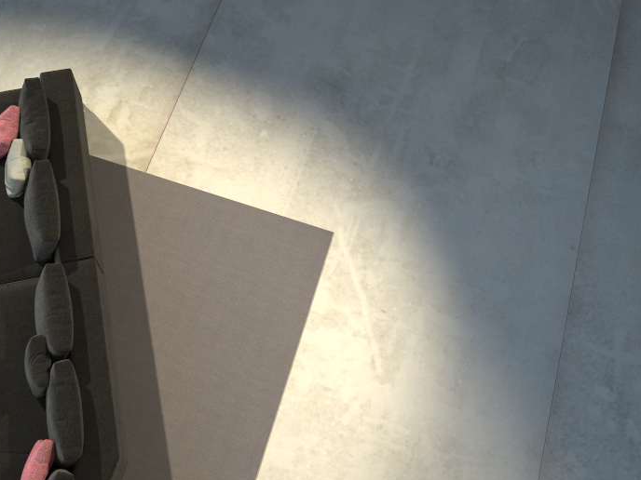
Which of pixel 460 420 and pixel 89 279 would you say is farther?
pixel 460 420

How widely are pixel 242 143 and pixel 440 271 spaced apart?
6.18 ft

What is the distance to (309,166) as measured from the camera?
6.61 m

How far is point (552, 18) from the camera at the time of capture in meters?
7.29

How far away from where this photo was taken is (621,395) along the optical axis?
20.4ft

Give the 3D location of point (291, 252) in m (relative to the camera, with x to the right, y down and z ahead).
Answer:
(-0.23, 0.09, 6.36)

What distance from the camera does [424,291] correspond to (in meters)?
6.35

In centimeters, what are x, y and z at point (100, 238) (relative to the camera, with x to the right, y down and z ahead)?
(-169, -1, 627)

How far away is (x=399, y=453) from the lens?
5958 mm

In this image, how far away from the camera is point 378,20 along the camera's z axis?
23.4ft

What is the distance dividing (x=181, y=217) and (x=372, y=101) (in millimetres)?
1880

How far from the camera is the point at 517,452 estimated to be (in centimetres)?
603

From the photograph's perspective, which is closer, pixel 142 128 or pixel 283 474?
pixel 283 474

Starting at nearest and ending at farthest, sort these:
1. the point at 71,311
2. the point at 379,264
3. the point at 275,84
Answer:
the point at 71,311 → the point at 379,264 → the point at 275,84

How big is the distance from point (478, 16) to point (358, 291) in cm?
282

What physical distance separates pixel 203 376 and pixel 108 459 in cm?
98

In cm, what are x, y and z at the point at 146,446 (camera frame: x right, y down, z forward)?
(-120, 142, 582)

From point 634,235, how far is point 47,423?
4.62 m

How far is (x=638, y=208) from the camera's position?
6731mm

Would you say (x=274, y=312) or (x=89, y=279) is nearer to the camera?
(x=89, y=279)

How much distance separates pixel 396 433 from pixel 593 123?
3124 millimetres

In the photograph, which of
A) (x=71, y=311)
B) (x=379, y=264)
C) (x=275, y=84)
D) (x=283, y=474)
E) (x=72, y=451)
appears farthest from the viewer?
(x=275, y=84)

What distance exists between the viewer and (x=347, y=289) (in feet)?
20.7
